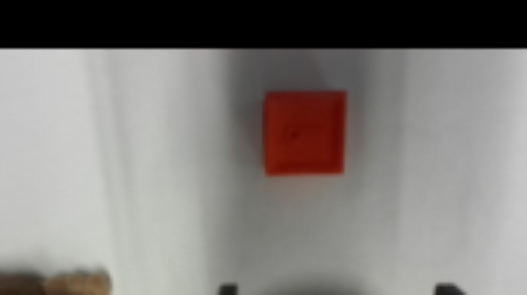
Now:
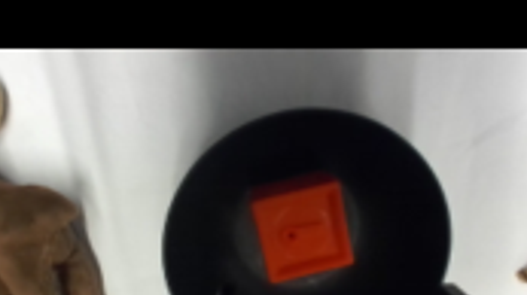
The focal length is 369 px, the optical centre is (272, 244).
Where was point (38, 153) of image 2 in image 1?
out of view
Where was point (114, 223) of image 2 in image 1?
out of view
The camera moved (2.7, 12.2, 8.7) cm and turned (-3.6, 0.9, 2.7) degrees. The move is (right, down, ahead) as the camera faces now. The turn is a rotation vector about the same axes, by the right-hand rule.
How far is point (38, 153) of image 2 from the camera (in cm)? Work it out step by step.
In image 1: out of view, so can't triangulate
Depth ≈ 25.9 cm
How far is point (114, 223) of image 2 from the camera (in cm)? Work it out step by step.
In image 1: out of view, so can't triangulate
Depth ≈ 27.7 cm
